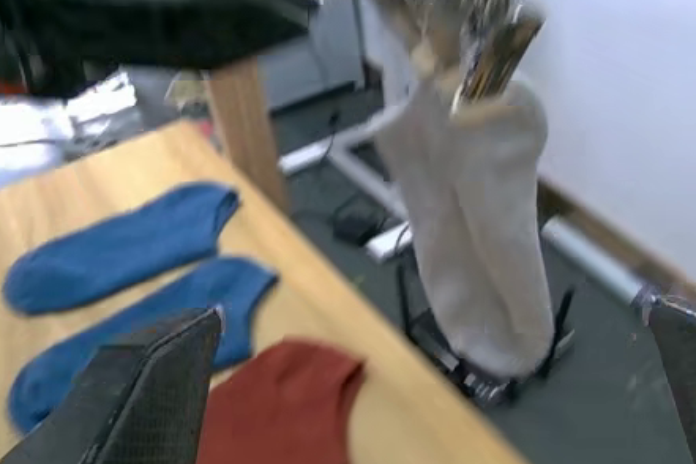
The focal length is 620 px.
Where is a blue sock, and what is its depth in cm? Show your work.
Pixel: (104, 258)
Opposite edges: (4, 296), (237, 203)
Apparent size = √((237 − 4)² + (296 − 203)²) = 251 px
Physical size ≈ 18.1 cm
Depth = focal length × physical size ÷ apparent size = 620 × 18.1 ÷ 251 = 44.7 cm
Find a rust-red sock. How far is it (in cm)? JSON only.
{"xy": [273, 445], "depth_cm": 34.3}
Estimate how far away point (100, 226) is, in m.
0.483
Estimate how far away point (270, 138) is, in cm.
61.8
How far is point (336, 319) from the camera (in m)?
0.407
